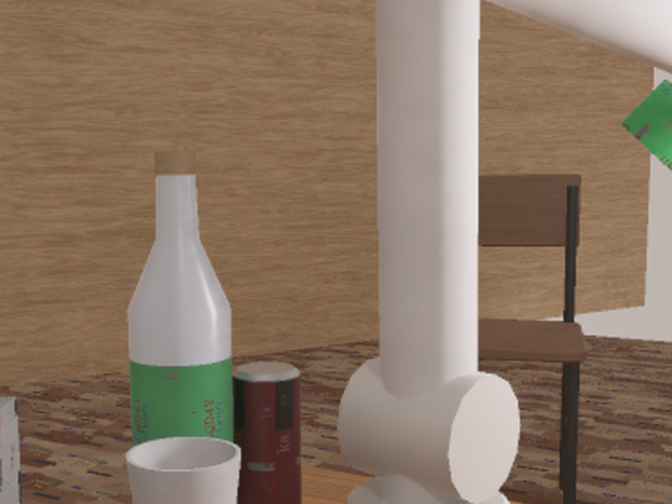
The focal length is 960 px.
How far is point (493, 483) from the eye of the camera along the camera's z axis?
2.345ft

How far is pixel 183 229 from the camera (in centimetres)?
68.5

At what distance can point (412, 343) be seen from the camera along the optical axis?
0.70 metres

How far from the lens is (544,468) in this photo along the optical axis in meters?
2.82

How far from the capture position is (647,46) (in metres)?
0.75
